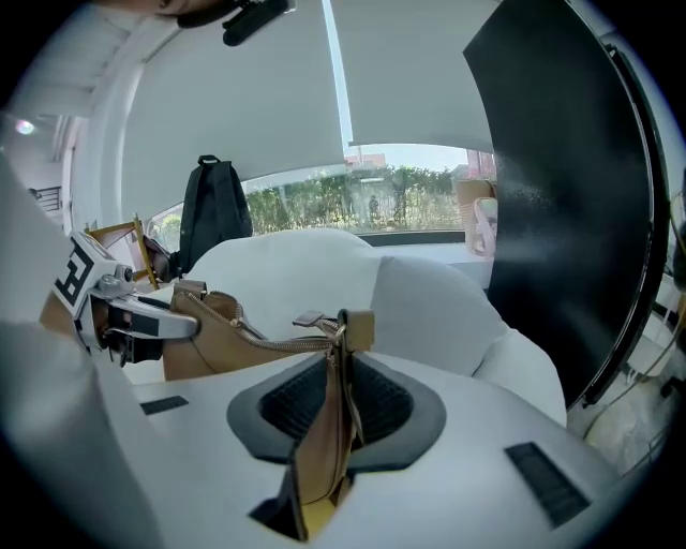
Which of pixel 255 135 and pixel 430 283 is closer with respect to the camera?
pixel 430 283

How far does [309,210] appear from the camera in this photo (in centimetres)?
78.2

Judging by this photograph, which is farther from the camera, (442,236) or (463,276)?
(442,236)

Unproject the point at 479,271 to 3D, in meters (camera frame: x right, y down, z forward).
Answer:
(0.408, 0.003, 0.391)

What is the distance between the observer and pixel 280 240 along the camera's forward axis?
1.087 ft

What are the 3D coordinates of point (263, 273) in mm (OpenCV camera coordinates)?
(-161, 6, 312)

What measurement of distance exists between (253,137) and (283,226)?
0.448 m

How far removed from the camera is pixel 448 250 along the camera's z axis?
538 mm

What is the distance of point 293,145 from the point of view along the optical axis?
541mm

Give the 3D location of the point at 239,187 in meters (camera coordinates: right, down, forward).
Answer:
(-0.410, -0.338, 0.542)

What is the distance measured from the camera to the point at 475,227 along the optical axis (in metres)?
0.436

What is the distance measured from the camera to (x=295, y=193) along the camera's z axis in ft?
2.442

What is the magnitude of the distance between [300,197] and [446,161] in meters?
0.734

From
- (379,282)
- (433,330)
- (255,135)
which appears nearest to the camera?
(433,330)

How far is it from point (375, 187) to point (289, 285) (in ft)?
2.098

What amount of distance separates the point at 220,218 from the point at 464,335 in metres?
0.762

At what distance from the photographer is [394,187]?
2.289 ft

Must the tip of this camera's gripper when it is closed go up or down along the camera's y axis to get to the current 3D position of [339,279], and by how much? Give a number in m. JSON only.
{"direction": "up", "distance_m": 0.038}

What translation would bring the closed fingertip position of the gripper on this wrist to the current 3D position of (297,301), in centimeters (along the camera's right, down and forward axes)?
(-7.4, 0.4, 18.1)

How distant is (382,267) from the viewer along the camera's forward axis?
11.80 inches

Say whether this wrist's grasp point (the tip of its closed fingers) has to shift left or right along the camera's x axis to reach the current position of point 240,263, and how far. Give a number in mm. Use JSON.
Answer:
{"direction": "left", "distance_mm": 217}

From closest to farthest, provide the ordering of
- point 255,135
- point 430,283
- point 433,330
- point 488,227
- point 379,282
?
point 433,330, point 430,283, point 379,282, point 488,227, point 255,135

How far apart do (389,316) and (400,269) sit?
0.290 ft

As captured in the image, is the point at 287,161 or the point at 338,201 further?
the point at 338,201

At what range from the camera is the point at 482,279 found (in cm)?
39.7

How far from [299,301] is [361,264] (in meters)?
0.135

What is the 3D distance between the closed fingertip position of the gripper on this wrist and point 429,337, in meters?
0.180
